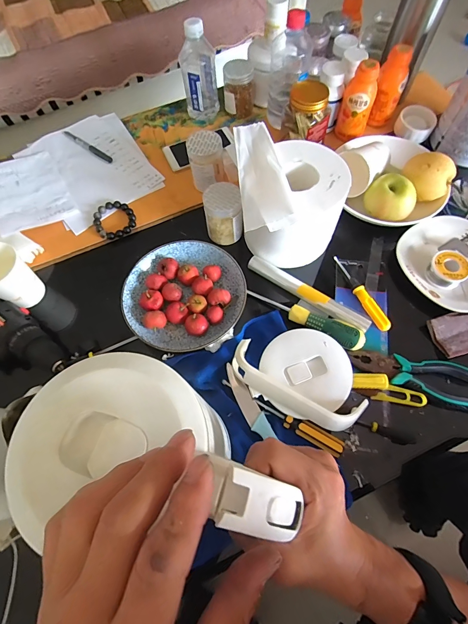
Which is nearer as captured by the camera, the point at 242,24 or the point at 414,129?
the point at 414,129

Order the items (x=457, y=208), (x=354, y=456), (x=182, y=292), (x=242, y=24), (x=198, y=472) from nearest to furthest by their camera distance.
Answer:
(x=198, y=472) → (x=354, y=456) → (x=182, y=292) → (x=457, y=208) → (x=242, y=24)

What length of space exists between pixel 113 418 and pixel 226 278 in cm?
31.6

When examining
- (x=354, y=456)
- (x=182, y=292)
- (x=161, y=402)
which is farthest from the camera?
(x=182, y=292)

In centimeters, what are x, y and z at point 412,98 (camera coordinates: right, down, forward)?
(36.7, -43.9, 66.3)

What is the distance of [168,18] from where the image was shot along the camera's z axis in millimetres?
966

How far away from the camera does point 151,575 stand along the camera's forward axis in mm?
130

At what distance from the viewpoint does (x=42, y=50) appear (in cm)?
90.4

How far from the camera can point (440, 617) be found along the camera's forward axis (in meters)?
0.225

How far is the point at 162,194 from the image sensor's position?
1.901 ft

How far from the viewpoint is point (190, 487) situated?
0.153 metres

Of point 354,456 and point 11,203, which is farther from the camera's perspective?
point 11,203

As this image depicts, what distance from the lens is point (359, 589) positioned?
0.744ft

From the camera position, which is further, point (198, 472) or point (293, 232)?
point (293, 232)

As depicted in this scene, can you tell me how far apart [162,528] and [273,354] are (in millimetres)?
309

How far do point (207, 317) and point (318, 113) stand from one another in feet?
1.274

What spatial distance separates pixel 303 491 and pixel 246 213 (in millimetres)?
325

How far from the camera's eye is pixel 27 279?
475 mm

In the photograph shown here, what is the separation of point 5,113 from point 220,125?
75.1cm

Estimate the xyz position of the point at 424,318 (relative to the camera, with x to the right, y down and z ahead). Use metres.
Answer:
(0.281, 0.010, 0.477)

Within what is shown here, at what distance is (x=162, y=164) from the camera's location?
600mm

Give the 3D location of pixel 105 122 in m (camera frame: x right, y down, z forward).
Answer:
(-0.262, -0.385, 0.656)

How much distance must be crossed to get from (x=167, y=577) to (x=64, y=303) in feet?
1.705
